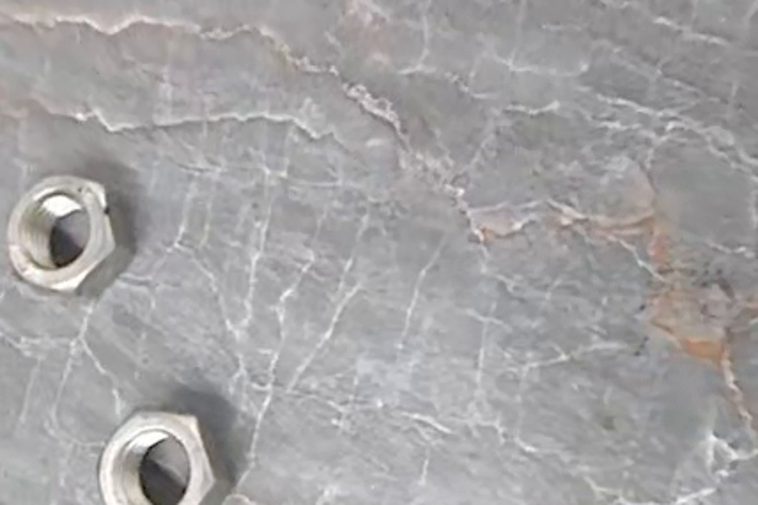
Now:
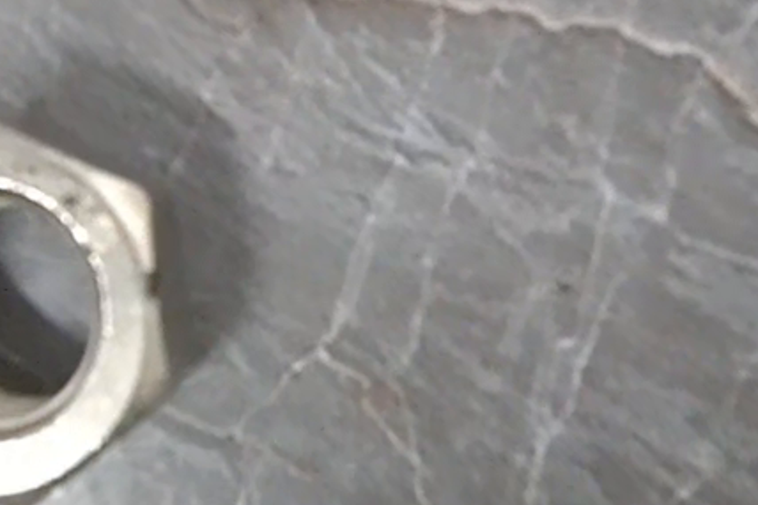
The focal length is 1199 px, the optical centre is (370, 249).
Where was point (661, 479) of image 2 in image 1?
[296, 266]
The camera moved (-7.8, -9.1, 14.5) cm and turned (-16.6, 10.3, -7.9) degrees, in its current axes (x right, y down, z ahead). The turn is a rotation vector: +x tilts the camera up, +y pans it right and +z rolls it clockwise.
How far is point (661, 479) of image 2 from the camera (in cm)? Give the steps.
Match in image 1: (296, 266)
Lens distortion: small, but non-square pixels can throw off triangulation
Estimated depth: about 9.4 cm
